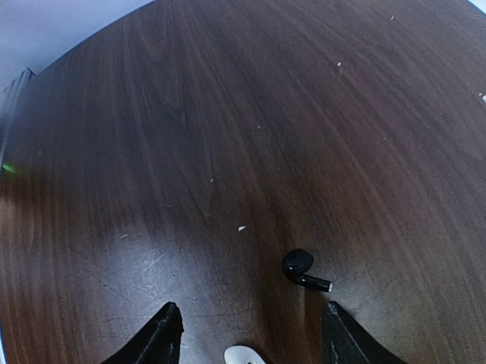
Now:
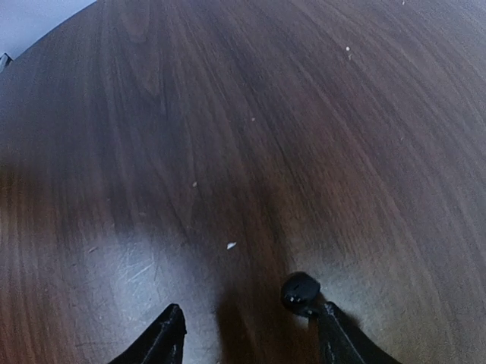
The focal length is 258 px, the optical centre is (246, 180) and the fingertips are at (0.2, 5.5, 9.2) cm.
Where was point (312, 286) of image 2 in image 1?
[307, 259]
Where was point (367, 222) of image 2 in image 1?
[353, 208]
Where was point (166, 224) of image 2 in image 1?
[188, 213]
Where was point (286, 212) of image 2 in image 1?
[286, 201]
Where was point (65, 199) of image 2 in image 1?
[98, 196]
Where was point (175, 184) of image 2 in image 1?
[195, 180]
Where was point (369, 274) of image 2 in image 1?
[356, 251]
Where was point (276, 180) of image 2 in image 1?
[278, 175]
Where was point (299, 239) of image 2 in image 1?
[296, 222]
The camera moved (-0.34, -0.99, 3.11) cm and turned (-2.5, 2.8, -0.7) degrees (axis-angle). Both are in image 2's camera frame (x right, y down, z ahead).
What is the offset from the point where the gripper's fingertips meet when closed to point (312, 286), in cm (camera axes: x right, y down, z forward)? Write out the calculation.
Same point in image 1: (307, 259)
Lens distortion: too large to triangulate
Depth: about 10.3 cm
Right of the camera: about 2.8 cm
Down from the camera: about 4.6 cm
Offset = (right, down, depth) - fingertips = (2.8, 4.6, 10.3) - (0.2, 5.5, 9.2) = (2.6, -0.9, 1.1) cm
Would closing now pinch that exact spot? maybe
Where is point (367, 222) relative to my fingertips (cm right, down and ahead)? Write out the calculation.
Same point in image 1: (353, 208)
Lens distortion: too large to triangulate
Depth: about 11.7 cm
Right of the camera: about 6.0 cm
Down from the camera: about 2.1 cm
Offset = (right, down, depth) - fingertips = (6.0, 2.1, 11.7) - (0.2, 5.5, 9.2) = (5.8, -3.4, 2.5) cm
Would closing now pinch that exact spot? no
